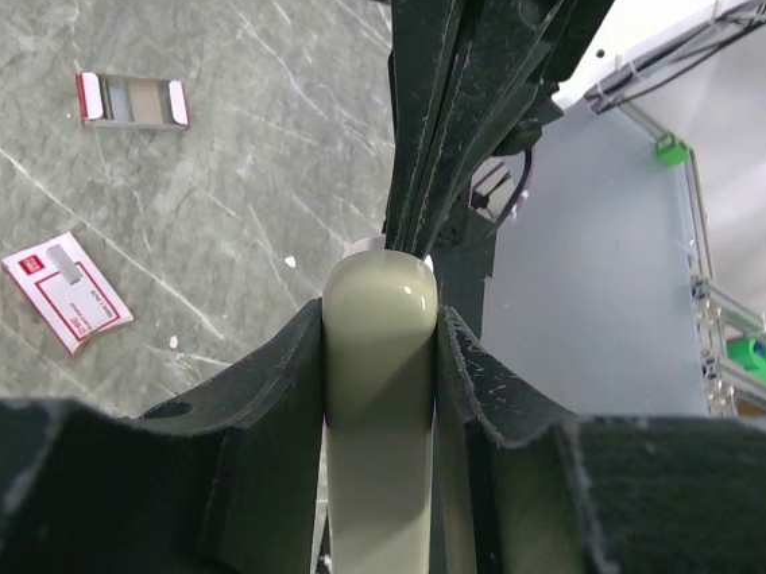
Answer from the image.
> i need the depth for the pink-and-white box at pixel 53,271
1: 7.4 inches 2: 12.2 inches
2
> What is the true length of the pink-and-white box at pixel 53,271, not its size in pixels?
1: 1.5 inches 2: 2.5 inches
2
